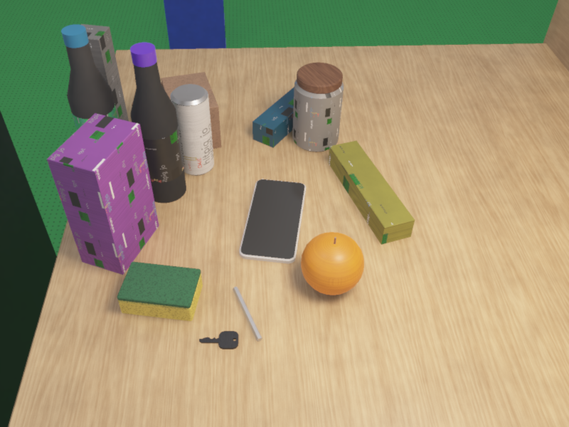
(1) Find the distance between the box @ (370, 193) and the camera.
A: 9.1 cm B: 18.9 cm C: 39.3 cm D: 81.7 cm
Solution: D
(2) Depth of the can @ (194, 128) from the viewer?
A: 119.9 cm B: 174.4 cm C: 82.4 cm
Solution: C
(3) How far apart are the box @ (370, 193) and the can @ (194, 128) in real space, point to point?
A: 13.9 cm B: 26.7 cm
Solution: B
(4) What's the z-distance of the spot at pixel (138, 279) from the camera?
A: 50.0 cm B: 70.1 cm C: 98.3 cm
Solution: B
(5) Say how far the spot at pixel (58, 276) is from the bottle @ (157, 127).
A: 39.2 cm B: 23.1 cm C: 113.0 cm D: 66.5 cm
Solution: B
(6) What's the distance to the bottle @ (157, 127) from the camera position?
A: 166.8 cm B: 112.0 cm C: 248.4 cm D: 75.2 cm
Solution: D
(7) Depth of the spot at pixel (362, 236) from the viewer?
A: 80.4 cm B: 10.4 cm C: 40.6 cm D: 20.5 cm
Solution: A
